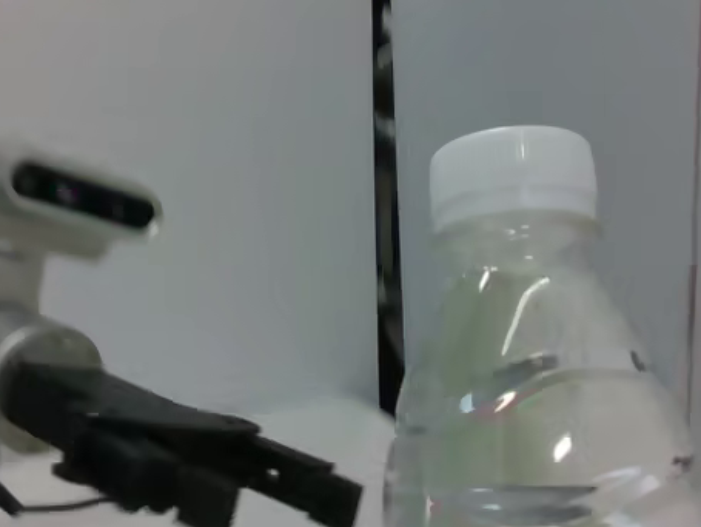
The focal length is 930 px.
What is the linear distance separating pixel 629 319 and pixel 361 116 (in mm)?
380

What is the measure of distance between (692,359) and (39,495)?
0.511 metres

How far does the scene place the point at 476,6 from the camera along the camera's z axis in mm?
761

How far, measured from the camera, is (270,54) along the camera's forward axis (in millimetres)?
874

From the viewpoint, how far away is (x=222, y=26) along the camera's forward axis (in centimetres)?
84.7

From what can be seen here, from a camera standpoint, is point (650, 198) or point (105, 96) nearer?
point (650, 198)

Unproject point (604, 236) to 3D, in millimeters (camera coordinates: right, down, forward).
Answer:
(177, -19, 664)

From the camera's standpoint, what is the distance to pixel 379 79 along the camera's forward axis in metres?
0.925

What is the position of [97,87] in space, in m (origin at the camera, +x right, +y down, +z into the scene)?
(-0.222, -0.155, 0.810)

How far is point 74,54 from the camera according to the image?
0.795 m

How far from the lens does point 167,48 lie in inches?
32.64

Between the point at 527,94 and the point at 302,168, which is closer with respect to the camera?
the point at 527,94

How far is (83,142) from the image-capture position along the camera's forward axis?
2.675ft

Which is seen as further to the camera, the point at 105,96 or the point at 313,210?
the point at 313,210

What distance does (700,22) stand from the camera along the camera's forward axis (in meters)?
0.559

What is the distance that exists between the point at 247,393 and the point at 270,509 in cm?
21.8
